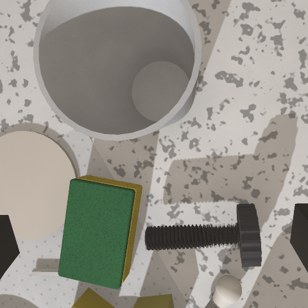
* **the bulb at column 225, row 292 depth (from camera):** 8.7 in
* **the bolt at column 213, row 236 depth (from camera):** 8.4 in
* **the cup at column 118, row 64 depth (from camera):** 8.4 in
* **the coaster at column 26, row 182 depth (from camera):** 10.9 in
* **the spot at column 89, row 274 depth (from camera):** 9.4 in
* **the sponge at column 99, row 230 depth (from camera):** 9.3 in
